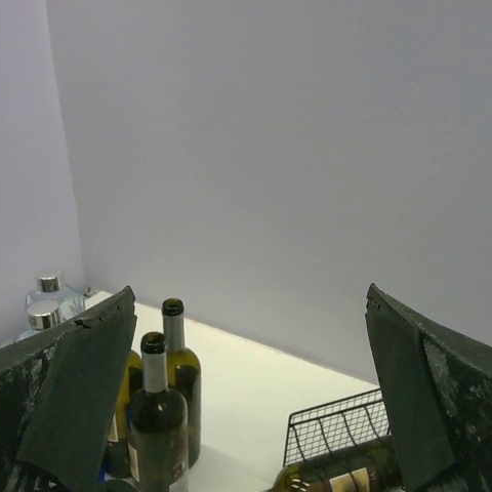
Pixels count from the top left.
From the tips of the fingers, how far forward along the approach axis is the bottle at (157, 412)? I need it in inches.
3.0
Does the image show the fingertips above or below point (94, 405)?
above
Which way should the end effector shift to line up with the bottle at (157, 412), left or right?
left
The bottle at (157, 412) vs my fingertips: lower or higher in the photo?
lower
